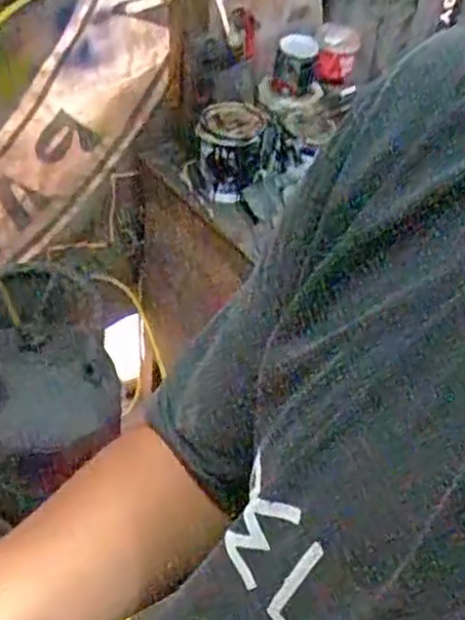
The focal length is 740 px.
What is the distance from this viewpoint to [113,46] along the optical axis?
51.71 inches

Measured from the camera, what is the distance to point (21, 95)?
121.8 centimetres

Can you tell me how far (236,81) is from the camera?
4.276 ft

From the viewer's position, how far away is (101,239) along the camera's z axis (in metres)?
1.48

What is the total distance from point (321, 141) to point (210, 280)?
1.027ft

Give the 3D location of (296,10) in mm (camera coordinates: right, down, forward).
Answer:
(119, -563, 1448)

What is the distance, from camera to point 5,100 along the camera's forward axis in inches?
46.94

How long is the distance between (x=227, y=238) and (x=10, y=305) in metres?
0.44

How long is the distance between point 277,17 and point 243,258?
0.45 m

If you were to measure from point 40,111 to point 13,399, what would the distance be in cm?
55.0

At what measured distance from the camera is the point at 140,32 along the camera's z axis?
1.34 metres

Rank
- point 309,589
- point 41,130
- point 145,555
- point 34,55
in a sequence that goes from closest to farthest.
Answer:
point 309,589 → point 145,555 → point 34,55 → point 41,130

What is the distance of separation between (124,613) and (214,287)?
100.7 cm

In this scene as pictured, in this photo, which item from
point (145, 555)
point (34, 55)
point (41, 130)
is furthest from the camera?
point (41, 130)

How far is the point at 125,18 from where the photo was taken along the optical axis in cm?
129.5

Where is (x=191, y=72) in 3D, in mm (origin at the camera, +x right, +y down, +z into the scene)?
(-81, -458, 1469)

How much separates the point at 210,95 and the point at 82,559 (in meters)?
1.04

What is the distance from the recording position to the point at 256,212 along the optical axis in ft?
4.23

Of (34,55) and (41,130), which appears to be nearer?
(34,55)

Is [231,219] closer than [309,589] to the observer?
No

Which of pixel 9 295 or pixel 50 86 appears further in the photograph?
pixel 9 295

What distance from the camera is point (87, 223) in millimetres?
1469

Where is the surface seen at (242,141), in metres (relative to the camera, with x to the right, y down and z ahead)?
(0.016, -0.284, 1.277)
